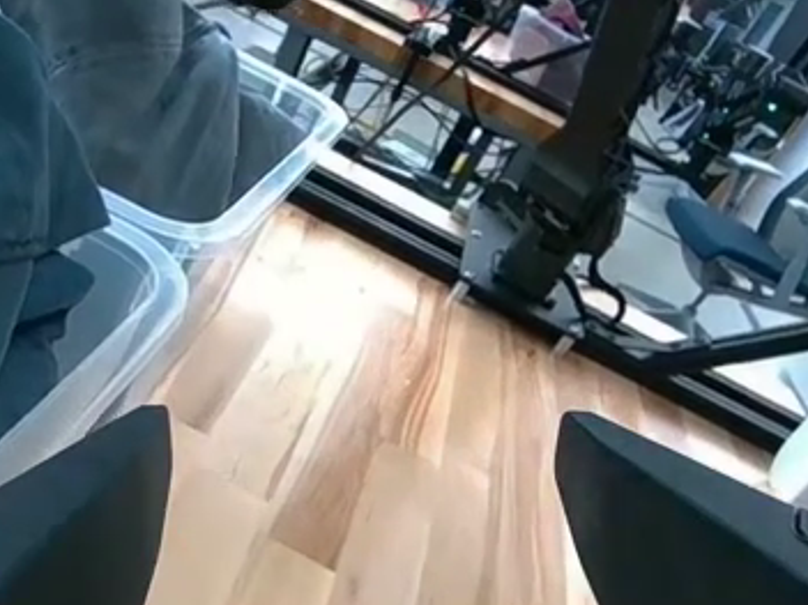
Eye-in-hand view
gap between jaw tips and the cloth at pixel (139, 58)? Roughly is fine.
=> 26 cm.
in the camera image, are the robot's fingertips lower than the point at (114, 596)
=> No.
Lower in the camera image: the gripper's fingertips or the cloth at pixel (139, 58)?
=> The gripper's fingertips.
